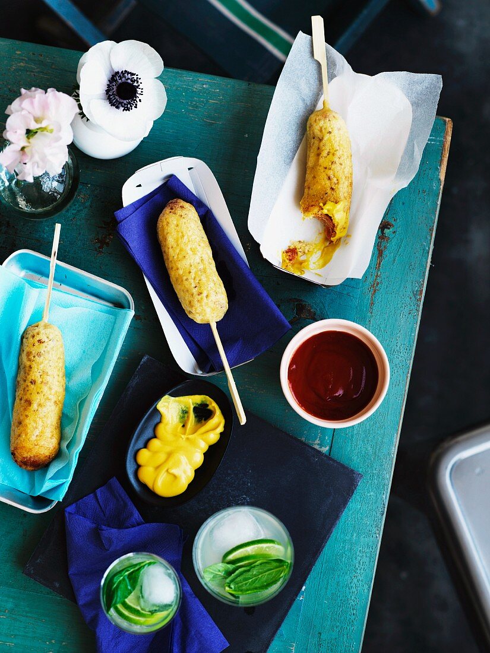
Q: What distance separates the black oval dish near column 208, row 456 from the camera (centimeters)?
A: Depth: 76.2cm.
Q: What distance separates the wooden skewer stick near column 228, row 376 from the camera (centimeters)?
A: Depth: 75.8cm.
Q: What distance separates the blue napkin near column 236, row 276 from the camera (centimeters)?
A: Depth: 77.7cm.
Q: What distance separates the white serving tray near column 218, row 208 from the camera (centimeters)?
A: Depth: 78.2cm.
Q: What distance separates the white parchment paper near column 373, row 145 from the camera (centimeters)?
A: Depth: 79.0cm.
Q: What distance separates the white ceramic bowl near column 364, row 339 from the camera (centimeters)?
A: Depth: 76.4cm.
